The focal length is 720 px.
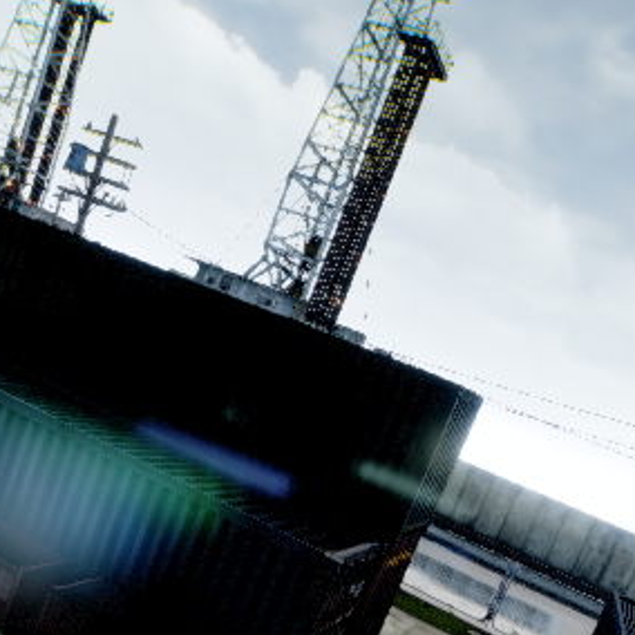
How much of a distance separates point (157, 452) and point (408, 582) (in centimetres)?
1192

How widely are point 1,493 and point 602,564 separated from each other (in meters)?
27.3

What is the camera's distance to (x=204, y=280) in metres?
44.5

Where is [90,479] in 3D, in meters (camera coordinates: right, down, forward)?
(-3.68, 2.63, 11.38)

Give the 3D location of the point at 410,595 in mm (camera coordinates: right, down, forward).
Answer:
(2734, 8084, 19705)

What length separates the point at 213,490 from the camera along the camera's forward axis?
11.4 metres

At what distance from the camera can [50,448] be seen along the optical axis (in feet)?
38.6

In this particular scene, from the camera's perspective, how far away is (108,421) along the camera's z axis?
13810 millimetres

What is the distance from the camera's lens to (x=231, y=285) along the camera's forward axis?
145 feet

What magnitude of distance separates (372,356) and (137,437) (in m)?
4.70

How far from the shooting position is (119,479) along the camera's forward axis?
441 inches

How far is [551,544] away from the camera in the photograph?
31.5 m

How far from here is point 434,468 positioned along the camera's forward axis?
1283 cm

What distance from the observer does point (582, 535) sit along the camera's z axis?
102 feet

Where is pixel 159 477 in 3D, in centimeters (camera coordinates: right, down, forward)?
(-245, 249, 1091)

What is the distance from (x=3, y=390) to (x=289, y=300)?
29855 millimetres
